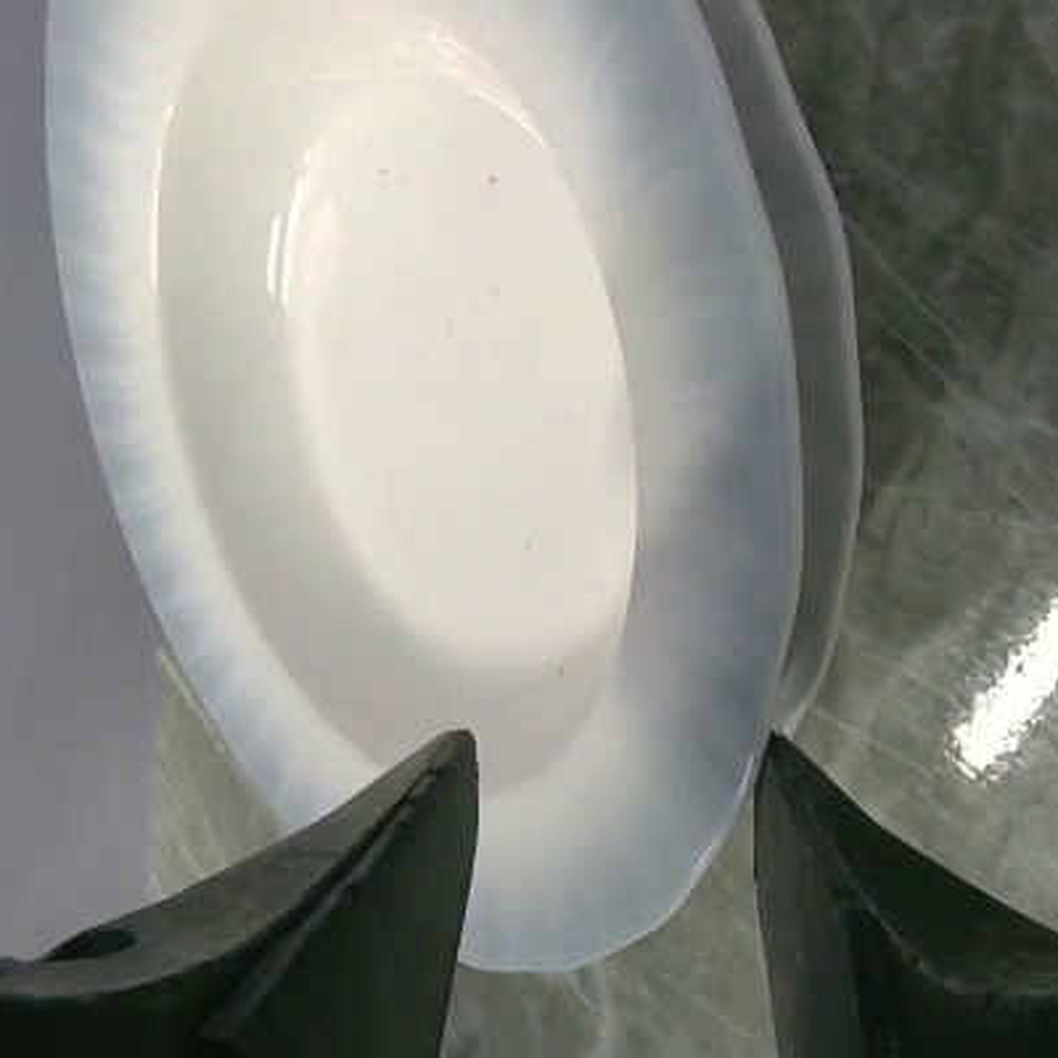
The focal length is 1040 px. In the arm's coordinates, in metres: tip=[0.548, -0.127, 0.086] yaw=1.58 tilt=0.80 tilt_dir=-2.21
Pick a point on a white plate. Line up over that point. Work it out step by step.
White plate: at (429, 324)
Going straight down, the gripper lands at: (681, 715)
Gap right in the image ≈ -0.093 m
Gap up in the image ≈ 0.047 m
Image right, in the arm's axes = (cos(yaw), sin(yaw)) = (cos(1.58), sin(1.58)) = (-0.009, 1.000)
Image up, in the arm's axes = (-sin(yaw), cos(yaw)) = (-1.000, -0.009)
Move = gap right * image right + gap up * image up = -0.093 * (-0.009, 1.000) + 0.047 * (-1.000, -0.009) = (-0.046, -0.093) m
New position = tip + move = (0.548, -0.127) + (-0.046, -0.093) = (0.502, -0.220) m
Length of the move = sqrt((-0.046)^2 + (-0.093)^2) = 0.104 m
Lined up before the move (within 0.02 m)? 0.104 >= 0.02, so no
